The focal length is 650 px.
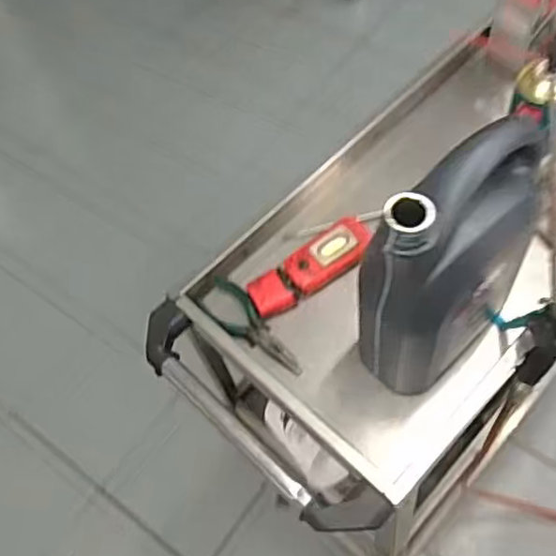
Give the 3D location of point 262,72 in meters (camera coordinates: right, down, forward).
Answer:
(-0.055, -0.724, 2.267)

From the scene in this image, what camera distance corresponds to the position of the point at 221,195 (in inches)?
80.95

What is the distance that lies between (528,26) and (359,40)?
149.6 cm

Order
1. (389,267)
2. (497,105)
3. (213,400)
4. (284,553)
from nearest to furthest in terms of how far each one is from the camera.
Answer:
1. (389,267)
2. (213,400)
3. (497,105)
4. (284,553)

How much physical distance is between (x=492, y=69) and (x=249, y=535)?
1.032m

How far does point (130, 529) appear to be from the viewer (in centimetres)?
153.2

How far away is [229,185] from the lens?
206.4 centimetres

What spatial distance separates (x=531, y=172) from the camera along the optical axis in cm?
59.1

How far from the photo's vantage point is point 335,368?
0.748 meters

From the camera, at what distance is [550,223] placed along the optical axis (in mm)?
807

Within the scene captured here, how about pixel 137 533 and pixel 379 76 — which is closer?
pixel 137 533

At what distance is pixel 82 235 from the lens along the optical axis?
2091 millimetres

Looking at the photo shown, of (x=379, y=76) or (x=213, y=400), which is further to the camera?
(x=379, y=76)

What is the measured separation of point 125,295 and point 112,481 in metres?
0.682

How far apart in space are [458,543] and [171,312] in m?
0.921

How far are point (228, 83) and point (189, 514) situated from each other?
1454 mm

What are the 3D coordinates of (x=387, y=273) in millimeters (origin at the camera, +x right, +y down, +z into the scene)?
(94, -4, 549)

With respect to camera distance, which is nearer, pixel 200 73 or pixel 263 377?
pixel 263 377

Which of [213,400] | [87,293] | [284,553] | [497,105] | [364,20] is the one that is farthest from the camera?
[364,20]

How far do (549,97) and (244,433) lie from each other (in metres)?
0.513

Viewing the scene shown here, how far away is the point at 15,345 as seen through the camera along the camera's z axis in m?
1.935

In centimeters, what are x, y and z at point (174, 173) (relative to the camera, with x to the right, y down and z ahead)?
(-33.8, -34.3, 213.5)

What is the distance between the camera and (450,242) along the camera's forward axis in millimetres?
525
